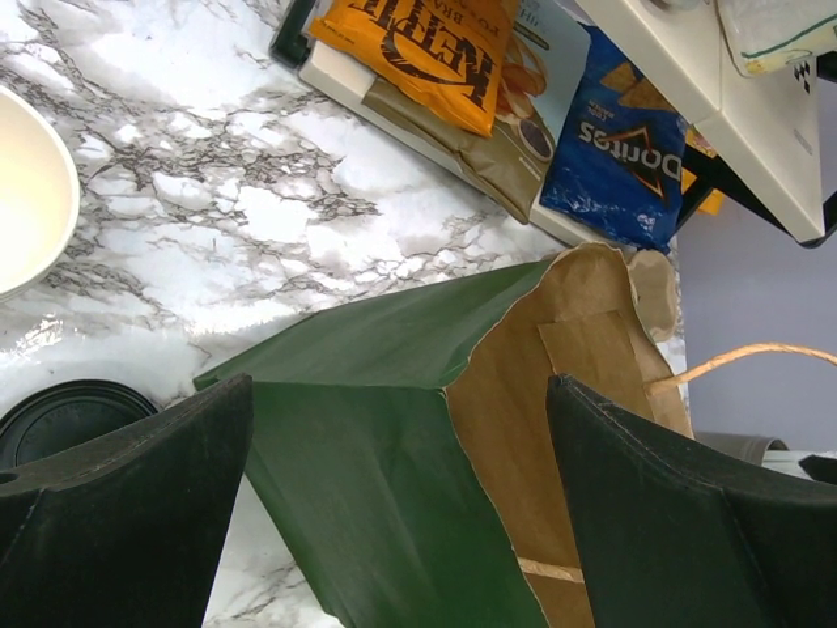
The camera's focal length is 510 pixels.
<question>Forward distance along the approach axis, fingertips to the lid at (73, 412)?
1. 4 centimeters
2. 2 centimeters
3. 6 centimeters</question>
<answer>3</answer>
<question>How much approach distance remains between the fingertips and the orange chip bag at (440, 49)?
1. 52 centimeters
2. 109 centimeters
3. 36 centimeters
4. 75 centimeters</question>
<answer>3</answer>
<question>Does the green bag at (402, 470) lie closer than 10 centimeters to the tips of the claw?
1. No
2. Yes</question>
<answer>2</answer>
<question>Is the tool tip left of the orange chip bag at (440, 49)?
1. Yes
2. No</question>
<answer>1</answer>
<question>How far to the side of the end effector does the lid at (73, 412) lie?
1. left by 19 centimeters
2. right by 19 centimeters</question>
<answer>1</answer>
